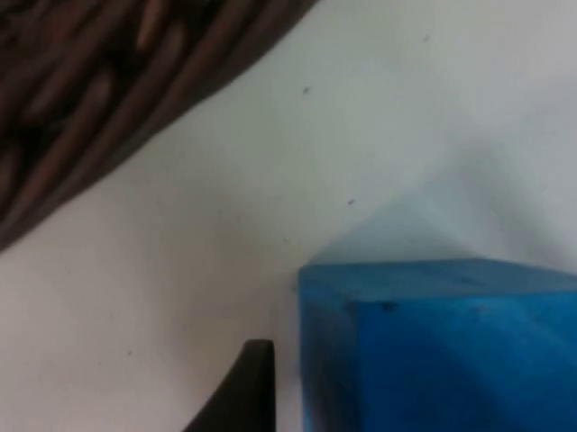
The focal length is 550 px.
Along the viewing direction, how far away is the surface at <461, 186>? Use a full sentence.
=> The surface at <461, 186> has a depth from the camera of 139 millimetres.
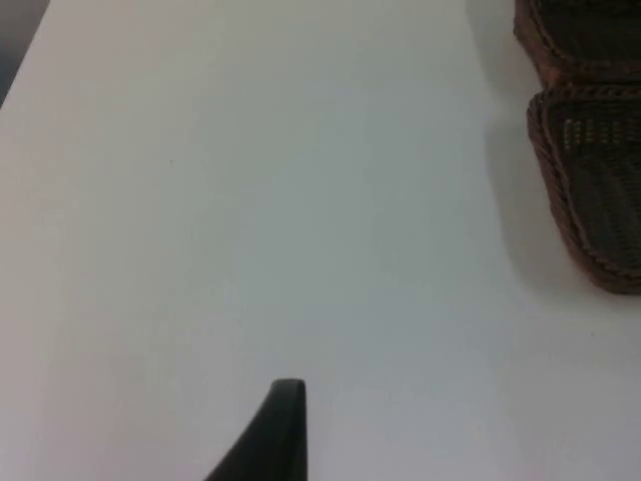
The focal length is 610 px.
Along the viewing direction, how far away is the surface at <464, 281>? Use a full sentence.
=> The surface at <464, 281> has a depth from the camera of 479 millimetres.
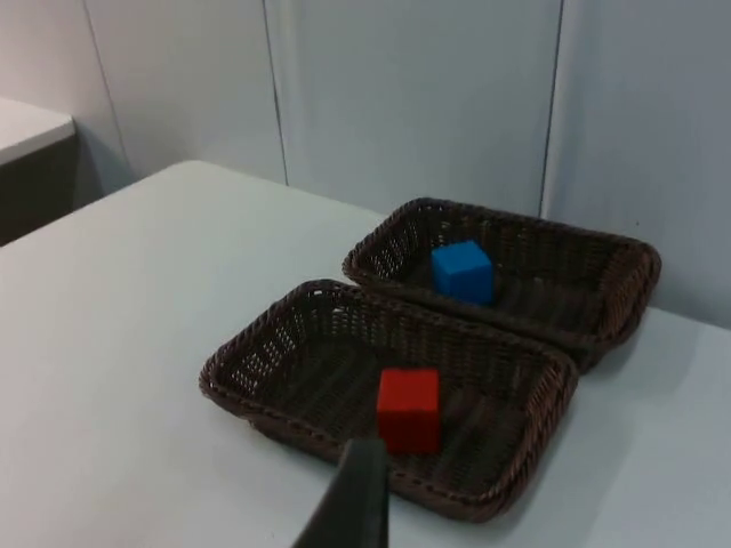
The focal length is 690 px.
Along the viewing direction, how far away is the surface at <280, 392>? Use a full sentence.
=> The surface at <280, 392> has a depth from the camera of 653 millimetres.
